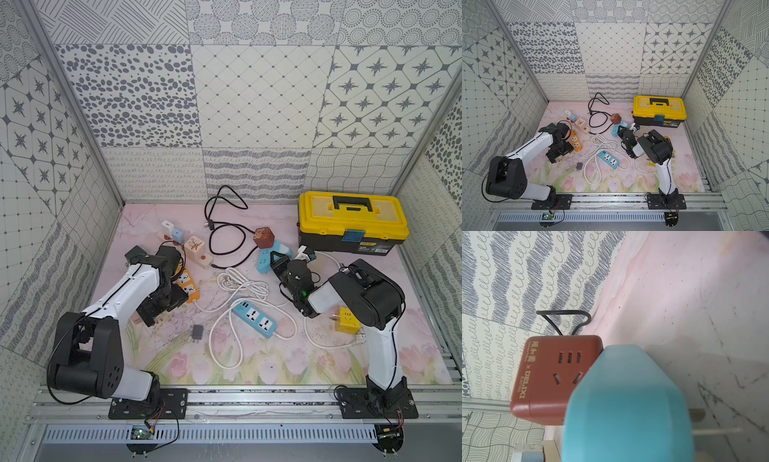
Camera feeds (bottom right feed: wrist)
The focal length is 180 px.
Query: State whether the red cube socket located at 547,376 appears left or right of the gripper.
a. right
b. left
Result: b
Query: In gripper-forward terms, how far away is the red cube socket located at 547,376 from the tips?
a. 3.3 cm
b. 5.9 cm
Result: a
